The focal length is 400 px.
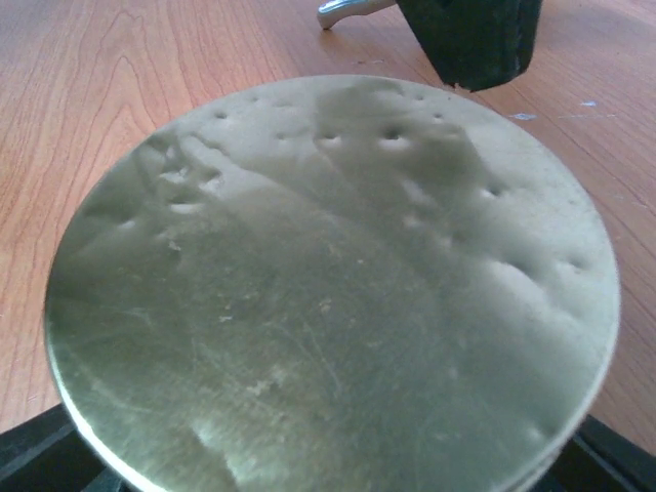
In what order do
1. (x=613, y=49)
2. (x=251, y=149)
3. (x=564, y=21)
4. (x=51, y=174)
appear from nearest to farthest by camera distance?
(x=251, y=149)
(x=51, y=174)
(x=613, y=49)
(x=564, y=21)

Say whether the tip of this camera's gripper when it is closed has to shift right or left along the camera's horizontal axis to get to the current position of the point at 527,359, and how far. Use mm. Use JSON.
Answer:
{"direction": "right", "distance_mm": 22}

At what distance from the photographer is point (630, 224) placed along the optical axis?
150mm

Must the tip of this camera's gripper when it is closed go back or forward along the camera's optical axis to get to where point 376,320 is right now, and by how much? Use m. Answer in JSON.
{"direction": "back", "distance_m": 0.044}

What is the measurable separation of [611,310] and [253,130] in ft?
0.206

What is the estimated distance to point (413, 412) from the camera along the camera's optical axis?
4.5cm

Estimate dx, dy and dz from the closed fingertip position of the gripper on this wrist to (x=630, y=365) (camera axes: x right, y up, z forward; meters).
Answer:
(0.086, -0.001, 0.019)

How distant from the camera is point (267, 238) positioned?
60mm

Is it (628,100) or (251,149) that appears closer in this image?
(251,149)

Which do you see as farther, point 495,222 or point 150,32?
point 150,32

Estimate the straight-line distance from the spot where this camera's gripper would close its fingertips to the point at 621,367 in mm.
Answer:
85

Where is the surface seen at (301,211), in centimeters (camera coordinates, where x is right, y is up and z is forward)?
(-0.4, 0.5, 6.3)

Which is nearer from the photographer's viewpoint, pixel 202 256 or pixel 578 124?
pixel 202 256

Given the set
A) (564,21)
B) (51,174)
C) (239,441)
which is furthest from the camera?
(564,21)

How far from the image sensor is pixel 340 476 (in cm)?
4.1

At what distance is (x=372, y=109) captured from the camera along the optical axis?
0.076m

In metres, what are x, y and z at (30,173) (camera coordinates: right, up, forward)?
(-0.136, 0.033, 0.181)

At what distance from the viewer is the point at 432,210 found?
6.2cm

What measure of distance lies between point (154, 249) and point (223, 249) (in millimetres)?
11

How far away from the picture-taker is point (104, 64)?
9.95 inches

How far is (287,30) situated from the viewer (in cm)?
28.0

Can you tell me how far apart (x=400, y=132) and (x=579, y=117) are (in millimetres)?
176

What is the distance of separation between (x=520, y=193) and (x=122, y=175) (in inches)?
2.60

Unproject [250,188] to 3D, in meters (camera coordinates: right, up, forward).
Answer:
(-0.013, 0.010, 0.067)

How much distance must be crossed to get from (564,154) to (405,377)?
0.174 meters

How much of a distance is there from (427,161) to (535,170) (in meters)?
0.017

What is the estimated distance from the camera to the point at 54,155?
0.189 metres
